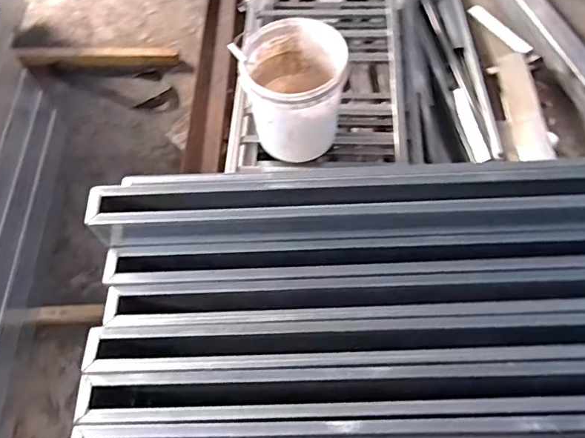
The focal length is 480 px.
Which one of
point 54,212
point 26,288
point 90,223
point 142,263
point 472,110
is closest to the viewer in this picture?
point 90,223

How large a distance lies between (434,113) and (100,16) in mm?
1604

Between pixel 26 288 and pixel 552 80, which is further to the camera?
pixel 552 80

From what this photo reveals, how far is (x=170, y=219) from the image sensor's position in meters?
0.956

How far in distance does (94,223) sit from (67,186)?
106.3 centimetres

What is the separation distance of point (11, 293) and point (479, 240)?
4.264 ft

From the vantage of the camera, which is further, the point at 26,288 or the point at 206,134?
the point at 206,134

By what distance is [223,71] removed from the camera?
2.010 meters

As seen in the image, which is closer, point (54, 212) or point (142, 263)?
point (142, 263)

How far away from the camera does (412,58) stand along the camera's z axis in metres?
1.879

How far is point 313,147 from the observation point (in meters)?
1.594

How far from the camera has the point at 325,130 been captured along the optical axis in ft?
5.076

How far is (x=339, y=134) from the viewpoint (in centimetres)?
175.9

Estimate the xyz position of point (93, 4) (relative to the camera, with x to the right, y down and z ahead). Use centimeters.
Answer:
(-98.5, -106.1, 227.8)

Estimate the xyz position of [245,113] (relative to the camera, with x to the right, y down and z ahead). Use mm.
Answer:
(-172, -389, 1731)

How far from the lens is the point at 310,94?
1.254 meters

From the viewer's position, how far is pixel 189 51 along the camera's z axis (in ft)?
6.855

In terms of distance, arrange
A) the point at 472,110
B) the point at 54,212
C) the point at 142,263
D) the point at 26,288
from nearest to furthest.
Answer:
1. the point at 142,263
2. the point at 26,288
3. the point at 54,212
4. the point at 472,110

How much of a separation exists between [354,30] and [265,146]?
2.459 feet

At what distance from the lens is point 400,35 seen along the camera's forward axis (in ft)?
6.068

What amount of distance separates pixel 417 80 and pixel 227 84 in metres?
0.767

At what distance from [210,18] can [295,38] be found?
864mm

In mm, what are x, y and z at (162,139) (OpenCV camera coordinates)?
(-525, -321, 1900)
